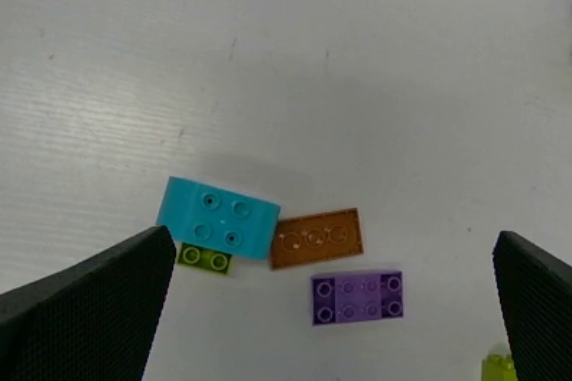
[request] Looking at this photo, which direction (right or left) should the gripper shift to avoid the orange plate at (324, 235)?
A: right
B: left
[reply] A
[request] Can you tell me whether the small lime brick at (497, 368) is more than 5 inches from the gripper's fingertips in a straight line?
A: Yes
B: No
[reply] A
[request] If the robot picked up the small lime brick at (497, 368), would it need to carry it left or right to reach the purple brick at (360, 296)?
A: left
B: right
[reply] A
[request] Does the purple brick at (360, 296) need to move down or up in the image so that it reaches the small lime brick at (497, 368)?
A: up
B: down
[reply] B
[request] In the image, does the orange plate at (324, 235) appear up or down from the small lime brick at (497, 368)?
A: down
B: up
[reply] B
